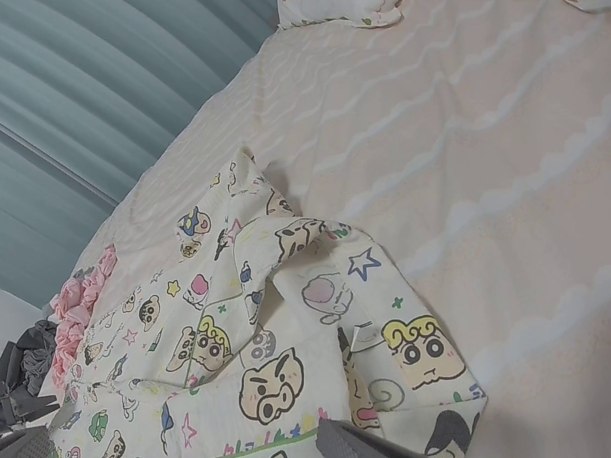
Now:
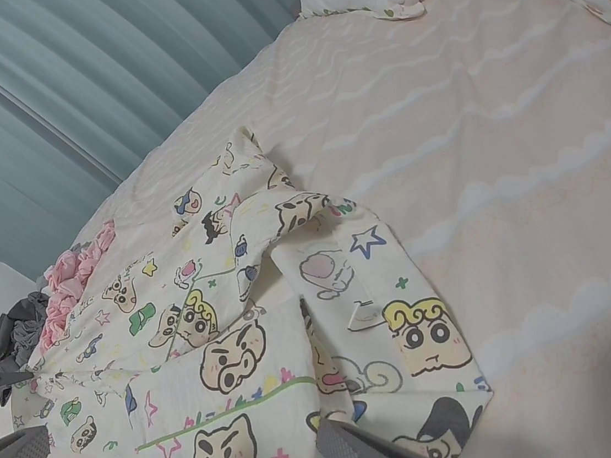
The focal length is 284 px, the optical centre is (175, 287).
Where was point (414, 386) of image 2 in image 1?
[415, 399]
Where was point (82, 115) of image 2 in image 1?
[74, 141]
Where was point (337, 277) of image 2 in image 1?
[337, 300]
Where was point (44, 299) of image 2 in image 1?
[52, 327]
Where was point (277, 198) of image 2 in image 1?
[276, 225]
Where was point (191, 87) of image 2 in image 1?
[178, 104]
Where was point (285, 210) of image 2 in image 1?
[285, 237]
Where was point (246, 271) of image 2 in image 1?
[252, 296]
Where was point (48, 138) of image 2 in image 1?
[42, 166]
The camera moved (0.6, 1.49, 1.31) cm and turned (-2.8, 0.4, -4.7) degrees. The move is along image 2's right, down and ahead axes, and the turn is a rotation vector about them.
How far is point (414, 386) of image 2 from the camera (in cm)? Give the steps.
In image 1: (415, 399)
Lens distortion: too large to triangulate
Depth ~ 10.1 cm
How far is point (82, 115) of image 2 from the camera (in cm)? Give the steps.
In image 1: (74, 141)
Lens distortion: too large to triangulate
Depth ~ 142.4 cm
